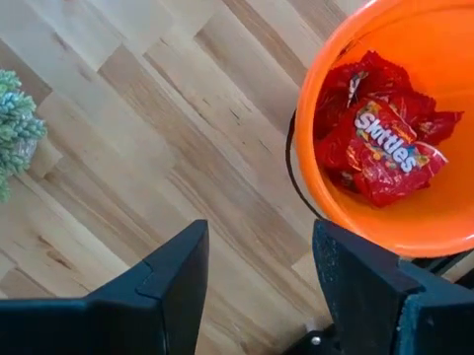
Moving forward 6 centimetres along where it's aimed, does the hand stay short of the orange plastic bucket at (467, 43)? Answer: yes
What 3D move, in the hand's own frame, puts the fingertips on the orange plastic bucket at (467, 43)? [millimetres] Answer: right: 152 millimetres, up: 66 millimetres, forward: 146 millimetres
